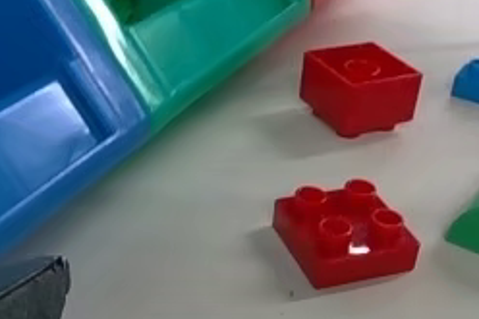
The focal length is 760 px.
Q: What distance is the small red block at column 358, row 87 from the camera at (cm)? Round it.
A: 26
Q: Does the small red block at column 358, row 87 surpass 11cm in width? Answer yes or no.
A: no
